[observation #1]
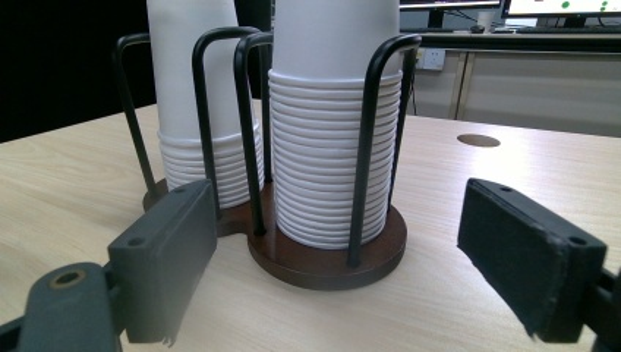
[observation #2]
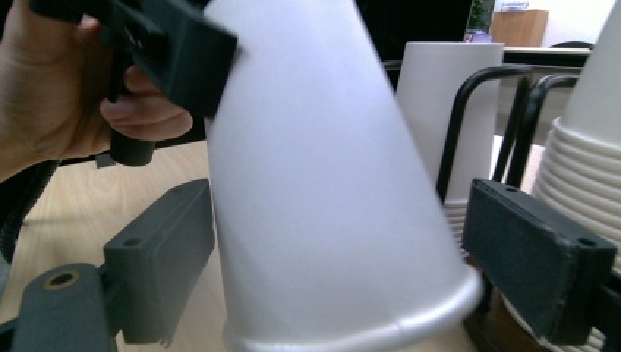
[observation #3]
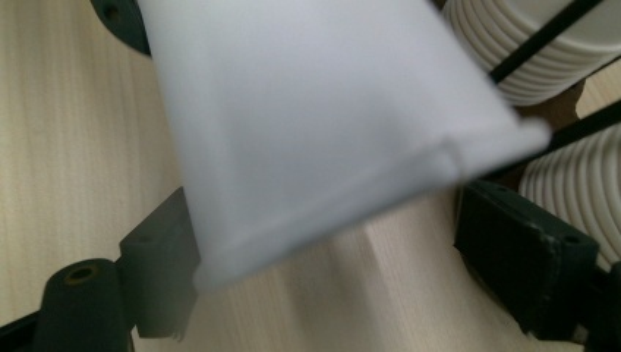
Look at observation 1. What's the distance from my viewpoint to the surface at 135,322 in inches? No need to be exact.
About 3 in
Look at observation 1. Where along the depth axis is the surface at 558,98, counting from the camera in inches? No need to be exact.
About 53 in
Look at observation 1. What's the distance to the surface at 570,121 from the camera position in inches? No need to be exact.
About 54 in
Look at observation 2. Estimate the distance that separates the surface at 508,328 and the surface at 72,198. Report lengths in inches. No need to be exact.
About 15 in
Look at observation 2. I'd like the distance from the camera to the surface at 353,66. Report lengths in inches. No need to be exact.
About 3 in
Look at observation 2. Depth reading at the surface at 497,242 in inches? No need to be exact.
About 3 in
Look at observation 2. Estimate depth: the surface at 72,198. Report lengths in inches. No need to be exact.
About 12 in
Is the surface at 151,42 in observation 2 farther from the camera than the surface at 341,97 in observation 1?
No
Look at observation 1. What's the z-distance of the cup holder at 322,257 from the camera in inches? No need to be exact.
About 7 in
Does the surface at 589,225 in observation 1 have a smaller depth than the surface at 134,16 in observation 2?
No
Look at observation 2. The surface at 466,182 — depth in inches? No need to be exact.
About 7 in
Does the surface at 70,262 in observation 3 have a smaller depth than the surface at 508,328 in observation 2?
Yes
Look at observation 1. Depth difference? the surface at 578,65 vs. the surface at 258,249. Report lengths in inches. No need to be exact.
About 43 in
